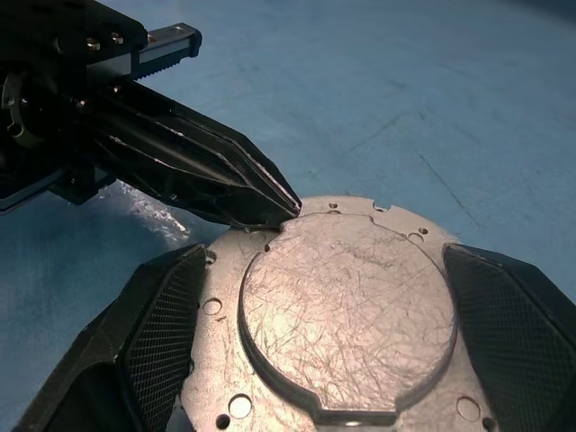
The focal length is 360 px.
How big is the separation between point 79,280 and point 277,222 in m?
0.090

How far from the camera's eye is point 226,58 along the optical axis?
0.966ft

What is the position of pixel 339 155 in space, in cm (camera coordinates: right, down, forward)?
(3.2, -3.6, 20.6)

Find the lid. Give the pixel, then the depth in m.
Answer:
[346,310], 0.087 m

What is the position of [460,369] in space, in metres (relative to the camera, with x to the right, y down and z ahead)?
(0.040, 0.035, 0.081)

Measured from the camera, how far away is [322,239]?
102 millimetres

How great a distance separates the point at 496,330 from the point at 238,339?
58 millimetres

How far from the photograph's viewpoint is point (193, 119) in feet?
0.365

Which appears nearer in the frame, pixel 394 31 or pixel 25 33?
pixel 25 33

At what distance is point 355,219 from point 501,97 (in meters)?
0.230

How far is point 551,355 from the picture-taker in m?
0.062

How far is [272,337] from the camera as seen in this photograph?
82 mm

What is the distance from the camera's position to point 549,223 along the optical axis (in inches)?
6.99

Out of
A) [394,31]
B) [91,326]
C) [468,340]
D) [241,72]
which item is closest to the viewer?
[91,326]

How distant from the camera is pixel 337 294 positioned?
0.090m

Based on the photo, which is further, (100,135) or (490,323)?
(100,135)

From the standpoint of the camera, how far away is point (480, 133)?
230 millimetres

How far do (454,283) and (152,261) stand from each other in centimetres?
7.7
